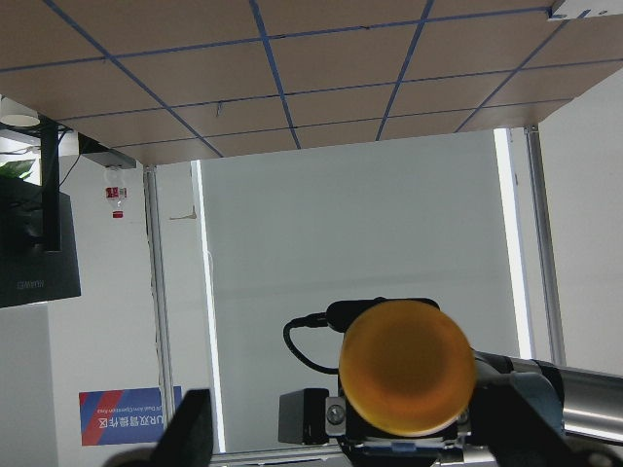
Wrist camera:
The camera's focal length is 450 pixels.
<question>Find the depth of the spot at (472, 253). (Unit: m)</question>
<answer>The spot at (472, 253) lies at roughly 2.53m from the camera.</answer>
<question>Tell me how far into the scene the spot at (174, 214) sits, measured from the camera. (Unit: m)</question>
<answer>Along the camera's viewing axis, the spot at (174, 214) is 2.63m out.</answer>
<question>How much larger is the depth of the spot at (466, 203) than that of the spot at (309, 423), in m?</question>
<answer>Seen from the camera, the spot at (466, 203) lies further off than the spot at (309, 423) by about 2.32m.</answer>
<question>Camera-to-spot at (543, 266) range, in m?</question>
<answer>The spot at (543, 266) sits 1.34m from the camera.</answer>
